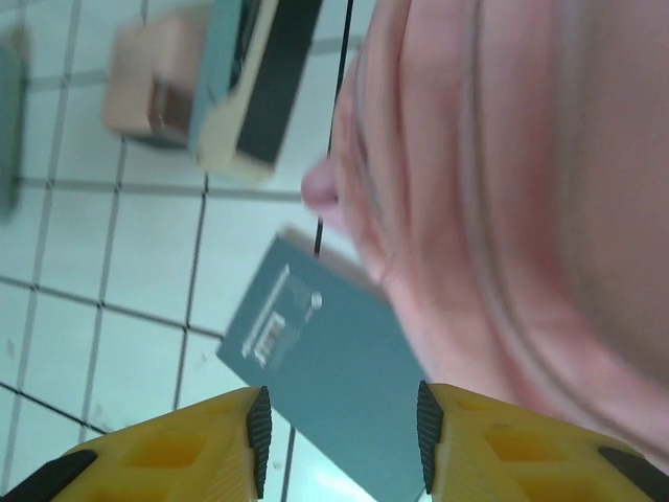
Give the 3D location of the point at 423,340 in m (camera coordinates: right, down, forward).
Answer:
(0.036, 0.034, 0.167)

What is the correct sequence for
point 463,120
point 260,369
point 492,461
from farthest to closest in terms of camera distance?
point 260,369 → point 463,120 → point 492,461

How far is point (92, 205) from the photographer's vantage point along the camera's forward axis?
1.186ft

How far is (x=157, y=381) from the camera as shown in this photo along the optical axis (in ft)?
1.02

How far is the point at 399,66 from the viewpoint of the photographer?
0.551 ft

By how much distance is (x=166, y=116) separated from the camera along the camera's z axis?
26.2cm

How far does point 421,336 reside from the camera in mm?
168

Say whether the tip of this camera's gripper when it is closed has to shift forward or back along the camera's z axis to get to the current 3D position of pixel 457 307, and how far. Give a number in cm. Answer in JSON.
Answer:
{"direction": "forward", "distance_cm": 6.9}

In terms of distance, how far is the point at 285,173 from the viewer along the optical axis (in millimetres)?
273

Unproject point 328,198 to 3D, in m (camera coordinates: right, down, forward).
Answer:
(-0.003, -0.033, 0.242)

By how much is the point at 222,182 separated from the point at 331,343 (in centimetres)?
14.4

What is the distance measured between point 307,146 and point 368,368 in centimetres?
14.3

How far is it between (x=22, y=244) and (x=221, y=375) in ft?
0.91

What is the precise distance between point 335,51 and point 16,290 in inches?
15.07

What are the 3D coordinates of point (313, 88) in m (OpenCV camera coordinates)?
(-0.014, -0.109, 0.269)

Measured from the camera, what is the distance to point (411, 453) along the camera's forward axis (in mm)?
214

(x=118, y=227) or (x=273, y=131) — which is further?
(x=118, y=227)

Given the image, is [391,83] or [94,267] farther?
[94,267]

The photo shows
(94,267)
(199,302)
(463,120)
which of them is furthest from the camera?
(94,267)

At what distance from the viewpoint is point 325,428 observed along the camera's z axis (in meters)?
0.23

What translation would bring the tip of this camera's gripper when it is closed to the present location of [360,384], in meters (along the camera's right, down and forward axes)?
(0.012, 0.036, 0.132)

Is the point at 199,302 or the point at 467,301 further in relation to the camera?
the point at 199,302

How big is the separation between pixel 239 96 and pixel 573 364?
0.712 ft

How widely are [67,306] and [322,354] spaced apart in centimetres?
26.6

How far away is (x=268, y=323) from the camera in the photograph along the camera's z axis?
255 millimetres

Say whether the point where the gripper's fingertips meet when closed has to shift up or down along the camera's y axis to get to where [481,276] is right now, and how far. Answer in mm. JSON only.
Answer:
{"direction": "up", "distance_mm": 26}

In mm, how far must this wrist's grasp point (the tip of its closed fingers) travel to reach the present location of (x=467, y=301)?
86
